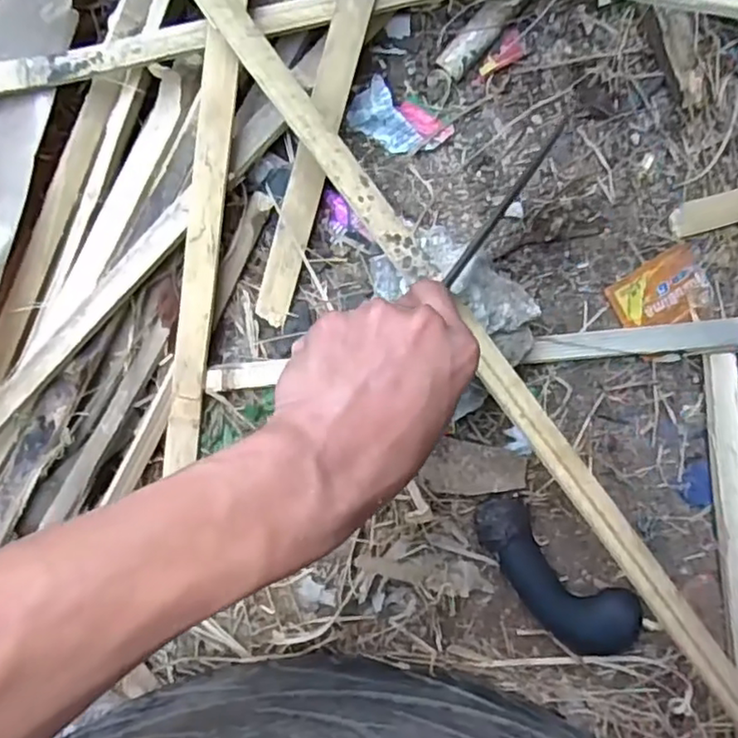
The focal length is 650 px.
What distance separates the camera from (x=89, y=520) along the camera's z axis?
0.208m

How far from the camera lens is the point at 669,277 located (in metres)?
0.452

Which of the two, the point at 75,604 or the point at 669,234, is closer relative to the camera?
the point at 75,604

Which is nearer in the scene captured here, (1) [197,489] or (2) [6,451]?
(1) [197,489]

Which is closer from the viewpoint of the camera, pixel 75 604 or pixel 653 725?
pixel 75 604

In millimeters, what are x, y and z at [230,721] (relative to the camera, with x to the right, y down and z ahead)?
(-77, 196, 359)

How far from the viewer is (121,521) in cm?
21.0

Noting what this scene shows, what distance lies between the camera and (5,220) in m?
0.411

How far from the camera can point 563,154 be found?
0.454m

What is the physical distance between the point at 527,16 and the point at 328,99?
15.9cm

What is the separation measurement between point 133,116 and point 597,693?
0.515 metres

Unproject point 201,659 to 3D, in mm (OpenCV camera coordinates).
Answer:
(-125, 217, 483)

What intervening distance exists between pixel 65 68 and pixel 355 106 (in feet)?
0.621

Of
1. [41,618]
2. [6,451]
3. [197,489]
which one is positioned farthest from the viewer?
[6,451]

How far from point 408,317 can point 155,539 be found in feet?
0.432

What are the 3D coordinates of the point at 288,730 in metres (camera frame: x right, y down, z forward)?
(-0.043, 0.192, 0.342)

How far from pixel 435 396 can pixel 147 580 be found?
0.132 m

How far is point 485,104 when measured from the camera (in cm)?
45.5

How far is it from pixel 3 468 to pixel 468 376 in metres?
0.338

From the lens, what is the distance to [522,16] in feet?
1.485

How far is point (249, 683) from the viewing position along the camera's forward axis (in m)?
0.400

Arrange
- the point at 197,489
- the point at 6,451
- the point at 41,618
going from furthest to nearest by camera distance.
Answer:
the point at 6,451 → the point at 197,489 → the point at 41,618

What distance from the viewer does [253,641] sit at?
1.554ft
